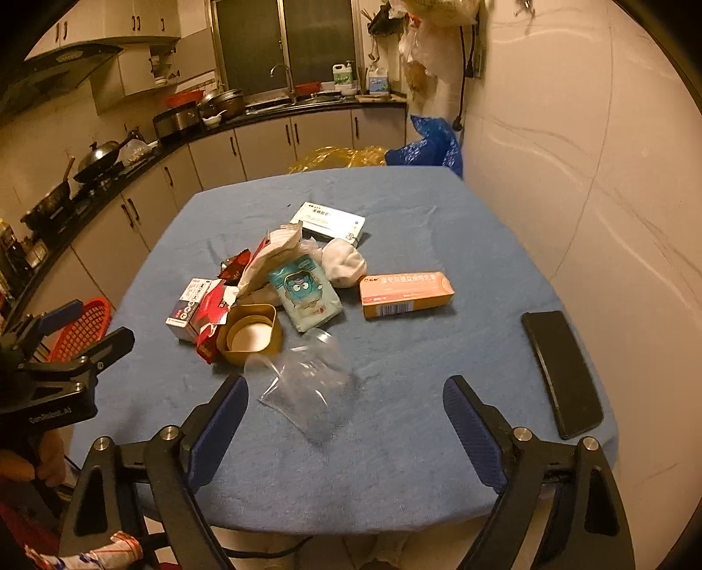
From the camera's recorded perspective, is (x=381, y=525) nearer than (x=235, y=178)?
Yes

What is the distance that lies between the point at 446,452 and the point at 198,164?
1.996 metres

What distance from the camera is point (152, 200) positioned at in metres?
1.083

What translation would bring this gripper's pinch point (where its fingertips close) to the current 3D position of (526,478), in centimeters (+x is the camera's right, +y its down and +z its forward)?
(4.8, 1.1, -8.0)

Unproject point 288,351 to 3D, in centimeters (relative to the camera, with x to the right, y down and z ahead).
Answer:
(-6.0, 5.2, 27.8)

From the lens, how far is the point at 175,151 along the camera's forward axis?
121.9cm

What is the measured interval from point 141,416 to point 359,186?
1.869ft

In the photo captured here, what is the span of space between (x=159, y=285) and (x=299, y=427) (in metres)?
0.342

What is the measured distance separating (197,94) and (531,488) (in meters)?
2.370

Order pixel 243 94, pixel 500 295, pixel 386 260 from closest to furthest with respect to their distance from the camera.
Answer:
pixel 500 295 < pixel 386 260 < pixel 243 94

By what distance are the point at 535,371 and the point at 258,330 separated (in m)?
0.320

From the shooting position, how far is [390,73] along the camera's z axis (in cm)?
133.8

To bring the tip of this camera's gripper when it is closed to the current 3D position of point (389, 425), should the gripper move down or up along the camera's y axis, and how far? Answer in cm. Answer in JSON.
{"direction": "down", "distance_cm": 7.4}

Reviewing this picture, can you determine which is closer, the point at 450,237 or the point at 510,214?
the point at 450,237

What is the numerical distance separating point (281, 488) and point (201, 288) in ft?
0.815

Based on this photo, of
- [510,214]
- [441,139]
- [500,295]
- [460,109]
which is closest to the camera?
[500,295]

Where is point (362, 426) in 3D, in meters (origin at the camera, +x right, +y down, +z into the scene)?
(0.015, 0.111, 0.223)

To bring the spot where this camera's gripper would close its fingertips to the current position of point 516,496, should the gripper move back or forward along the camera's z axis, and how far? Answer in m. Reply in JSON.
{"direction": "back", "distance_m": 0.085}

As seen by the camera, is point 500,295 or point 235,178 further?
point 235,178

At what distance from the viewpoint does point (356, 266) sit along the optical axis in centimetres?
30.8

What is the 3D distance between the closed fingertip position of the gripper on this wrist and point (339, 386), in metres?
0.131

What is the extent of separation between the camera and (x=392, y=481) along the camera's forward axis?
18.6cm

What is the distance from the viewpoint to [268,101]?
5.282ft

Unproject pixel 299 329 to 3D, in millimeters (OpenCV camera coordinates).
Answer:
(-49, 29, 287)

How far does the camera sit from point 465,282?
0.337m

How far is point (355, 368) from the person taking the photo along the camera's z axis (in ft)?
0.869

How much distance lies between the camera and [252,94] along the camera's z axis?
1592mm
